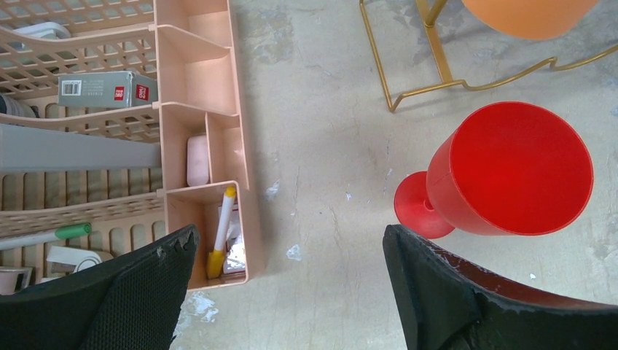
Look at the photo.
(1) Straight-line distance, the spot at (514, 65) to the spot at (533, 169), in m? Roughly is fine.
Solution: around 0.22 meters
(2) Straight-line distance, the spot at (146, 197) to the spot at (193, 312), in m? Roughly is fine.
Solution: around 0.14 meters
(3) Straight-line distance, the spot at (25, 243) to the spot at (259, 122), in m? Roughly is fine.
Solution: around 0.28 meters
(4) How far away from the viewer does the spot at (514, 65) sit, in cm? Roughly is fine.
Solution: around 38 centimeters
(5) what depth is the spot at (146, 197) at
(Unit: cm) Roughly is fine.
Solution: around 27 centimeters
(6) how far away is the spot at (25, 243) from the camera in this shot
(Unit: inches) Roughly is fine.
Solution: around 13 inches
